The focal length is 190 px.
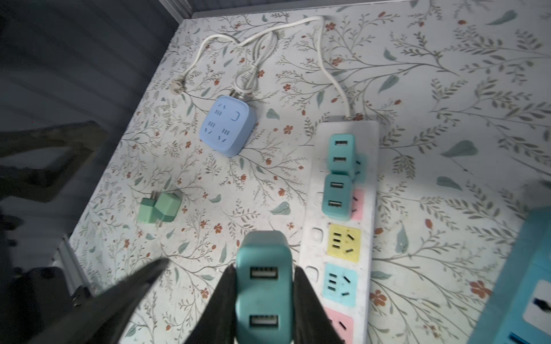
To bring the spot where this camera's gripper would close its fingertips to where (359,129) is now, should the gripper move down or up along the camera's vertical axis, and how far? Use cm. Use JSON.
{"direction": "up", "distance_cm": 9.6}

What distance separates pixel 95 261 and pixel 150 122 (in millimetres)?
350

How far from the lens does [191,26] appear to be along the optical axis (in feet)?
1.87

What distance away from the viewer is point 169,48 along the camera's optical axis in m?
0.59

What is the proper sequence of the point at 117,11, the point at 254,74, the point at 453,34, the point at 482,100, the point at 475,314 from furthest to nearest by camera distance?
1. the point at 117,11
2. the point at 254,74
3. the point at 453,34
4. the point at 482,100
5. the point at 475,314

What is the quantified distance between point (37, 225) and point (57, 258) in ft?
0.34

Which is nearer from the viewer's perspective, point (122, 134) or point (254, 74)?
point (254, 74)

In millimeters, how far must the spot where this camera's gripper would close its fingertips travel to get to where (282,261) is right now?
17

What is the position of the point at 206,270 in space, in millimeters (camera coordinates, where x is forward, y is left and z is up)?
(325, 98, -163)

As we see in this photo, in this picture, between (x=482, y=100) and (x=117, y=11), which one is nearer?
(x=482, y=100)

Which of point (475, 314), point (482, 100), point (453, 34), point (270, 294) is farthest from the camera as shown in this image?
point (453, 34)

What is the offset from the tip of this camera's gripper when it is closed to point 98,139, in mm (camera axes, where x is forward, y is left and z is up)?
(43, 118, 69)

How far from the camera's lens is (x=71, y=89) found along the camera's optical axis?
0.49m

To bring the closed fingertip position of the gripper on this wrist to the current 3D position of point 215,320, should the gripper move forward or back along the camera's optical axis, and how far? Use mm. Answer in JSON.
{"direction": "back", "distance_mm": 32}

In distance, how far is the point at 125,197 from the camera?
485mm

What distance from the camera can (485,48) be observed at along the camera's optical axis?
0.24 meters

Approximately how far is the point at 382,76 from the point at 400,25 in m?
0.08

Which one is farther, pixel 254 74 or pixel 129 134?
pixel 129 134

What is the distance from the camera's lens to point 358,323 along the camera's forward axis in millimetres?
195

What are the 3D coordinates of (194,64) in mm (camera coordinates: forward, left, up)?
(505, 186, 252)

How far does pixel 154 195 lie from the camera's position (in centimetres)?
43.1

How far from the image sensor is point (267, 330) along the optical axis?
8.0cm

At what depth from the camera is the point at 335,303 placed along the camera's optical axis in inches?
8.20

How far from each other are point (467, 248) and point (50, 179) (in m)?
0.38

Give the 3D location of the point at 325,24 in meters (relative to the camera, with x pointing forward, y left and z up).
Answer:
(0.355, -0.111, 0.247)

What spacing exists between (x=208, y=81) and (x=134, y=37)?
1.014 ft

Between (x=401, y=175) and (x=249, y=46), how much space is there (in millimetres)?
385
